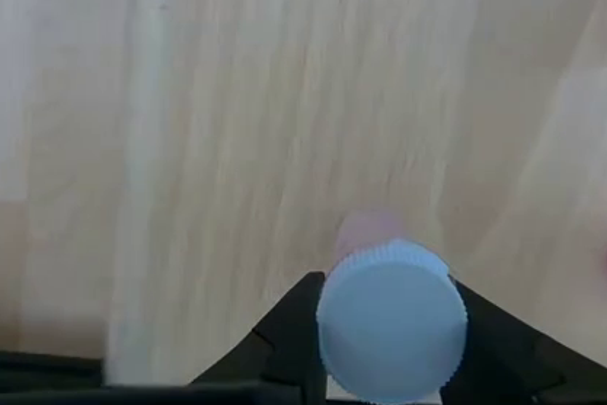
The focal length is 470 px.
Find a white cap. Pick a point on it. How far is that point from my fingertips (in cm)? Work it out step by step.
Where the fingertips would meet: pixel (381, 300), depth ≈ 11.0 cm
White cap: pixel (389, 308), depth ≈ 8.1 cm
Ahead = object depth - fingertip depth = 8.1 - 11.0 = -2.9 cm
Right of the fingertips ≈ -0.1 cm
Down from the fingertips ≈ -0.3 cm
Straight-line distance = sqrt(ahead^2 + right^2 + down^2) = sqrt((-2.9)^2 + (-0.1)^2 + (-0.3)^2) = 2.9 cm
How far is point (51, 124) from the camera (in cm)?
16.7
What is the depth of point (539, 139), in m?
0.147
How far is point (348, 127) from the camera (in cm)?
13.8
